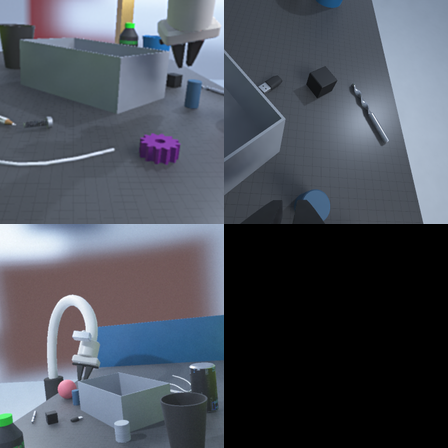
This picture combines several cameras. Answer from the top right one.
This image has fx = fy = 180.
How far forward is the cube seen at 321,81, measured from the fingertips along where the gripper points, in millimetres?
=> 110 millimetres.
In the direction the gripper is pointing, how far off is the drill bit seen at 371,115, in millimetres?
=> 129 millimetres.
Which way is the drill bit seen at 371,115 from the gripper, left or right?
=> Right.
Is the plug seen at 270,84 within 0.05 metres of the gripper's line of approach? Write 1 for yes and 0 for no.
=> 0
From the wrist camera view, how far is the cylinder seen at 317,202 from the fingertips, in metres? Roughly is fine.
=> 0.04 metres.
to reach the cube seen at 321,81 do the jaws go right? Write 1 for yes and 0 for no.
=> 1
